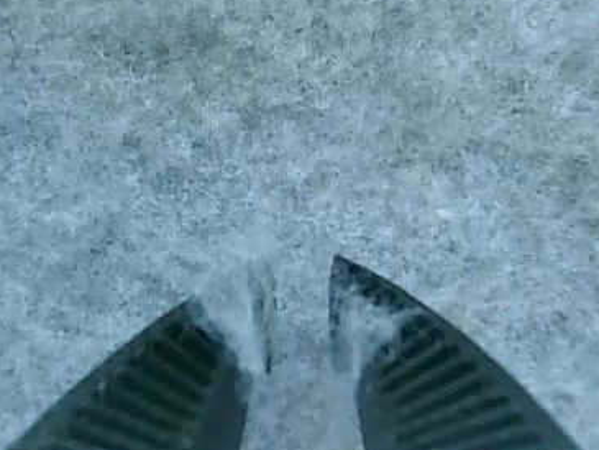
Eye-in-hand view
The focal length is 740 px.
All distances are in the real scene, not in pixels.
Straight-line distance, the spot at pixel (580, 23) to the spot at pixel (306, 165): 55 millimeters.
Measured point to point, the spot at pixel (297, 248) and the spot at pixel (289, 66) are 34 millimeters apart.
The spot at pixel (580, 23) sits 131 millimeters from the camera.
